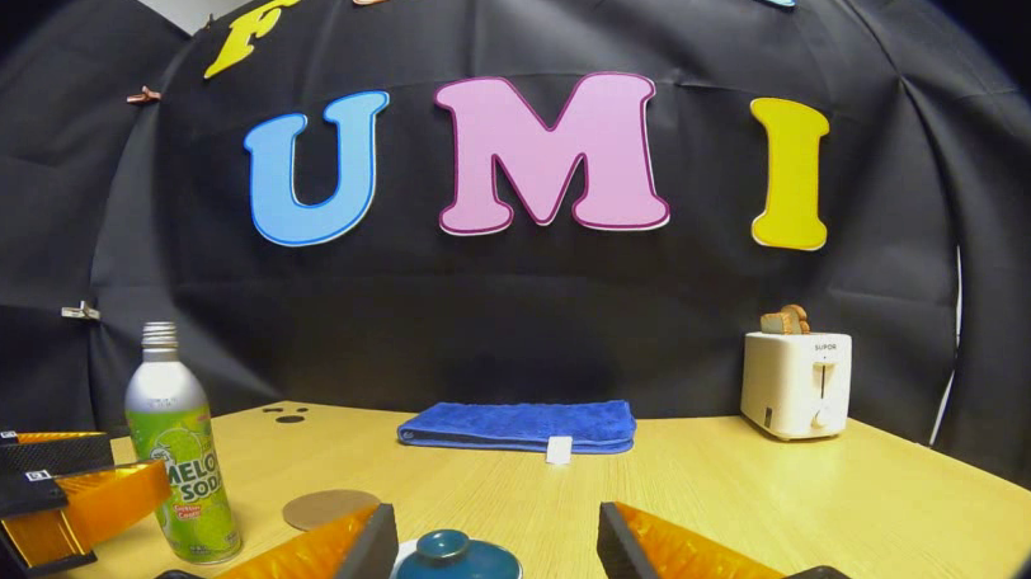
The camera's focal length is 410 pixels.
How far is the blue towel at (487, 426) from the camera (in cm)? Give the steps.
True size ≈ 36.4 cm
Opposite edges: (399, 426), (634, 426)
Size in pixels = 634 − 399 = 235 px
Depth = focal length × true size ÷ size in pixels = 410 × 36.4 ÷ 235 = 63.5 cm
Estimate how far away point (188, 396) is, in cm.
21.4
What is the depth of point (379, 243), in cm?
73.7
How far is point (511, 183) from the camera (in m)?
0.664
